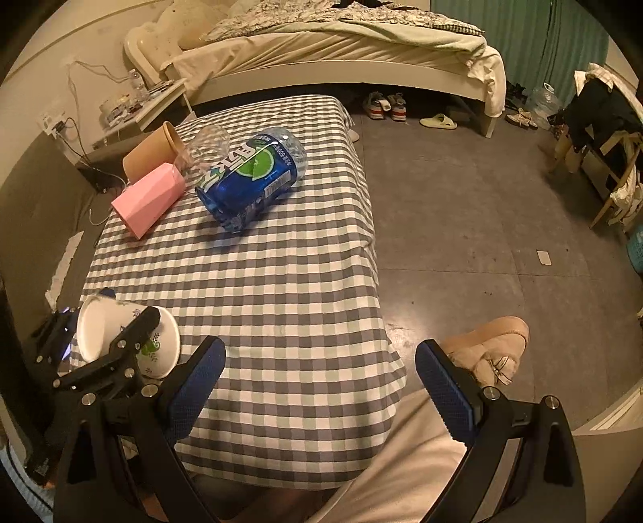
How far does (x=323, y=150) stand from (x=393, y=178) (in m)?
0.77

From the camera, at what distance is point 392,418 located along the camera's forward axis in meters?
0.16

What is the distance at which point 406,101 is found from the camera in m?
1.23

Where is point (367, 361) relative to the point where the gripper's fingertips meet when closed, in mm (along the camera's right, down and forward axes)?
(34, 34, 49)

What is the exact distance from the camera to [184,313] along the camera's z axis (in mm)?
211

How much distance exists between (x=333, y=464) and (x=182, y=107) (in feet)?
5.21

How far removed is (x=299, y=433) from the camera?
157 mm

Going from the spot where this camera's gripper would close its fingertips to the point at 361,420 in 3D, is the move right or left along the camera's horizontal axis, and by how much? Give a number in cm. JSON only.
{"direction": "right", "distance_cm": 2.8}

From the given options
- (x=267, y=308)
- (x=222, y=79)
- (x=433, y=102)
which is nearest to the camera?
(x=267, y=308)

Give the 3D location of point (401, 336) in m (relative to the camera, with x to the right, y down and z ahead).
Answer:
(0.230, 0.191, 0.674)

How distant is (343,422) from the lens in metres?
0.16

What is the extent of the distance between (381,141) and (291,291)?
117.3 centimetres

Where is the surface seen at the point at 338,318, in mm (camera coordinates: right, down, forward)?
(14, 39, 198)

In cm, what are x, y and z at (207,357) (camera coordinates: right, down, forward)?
(-4.8, 3.7, 9.3)

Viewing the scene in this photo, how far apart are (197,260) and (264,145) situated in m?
0.14

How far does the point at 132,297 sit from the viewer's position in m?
0.22

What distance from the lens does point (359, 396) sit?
16.7 centimetres

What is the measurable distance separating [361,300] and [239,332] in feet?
0.35

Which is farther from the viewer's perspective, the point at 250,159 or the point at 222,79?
the point at 222,79

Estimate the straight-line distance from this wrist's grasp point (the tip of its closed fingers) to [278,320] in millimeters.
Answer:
81

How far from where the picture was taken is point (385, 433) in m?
0.15

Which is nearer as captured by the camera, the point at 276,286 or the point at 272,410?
the point at 272,410

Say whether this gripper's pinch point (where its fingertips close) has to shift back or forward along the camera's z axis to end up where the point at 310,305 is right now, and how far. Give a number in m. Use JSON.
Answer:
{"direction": "forward", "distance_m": 0.076}

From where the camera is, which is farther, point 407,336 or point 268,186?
point 407,336

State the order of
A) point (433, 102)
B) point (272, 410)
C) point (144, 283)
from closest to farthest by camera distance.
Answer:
point (272, 410) → point (144, 283) → point (433, 102)

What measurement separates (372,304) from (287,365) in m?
0.09

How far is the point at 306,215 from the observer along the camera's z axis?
251mm
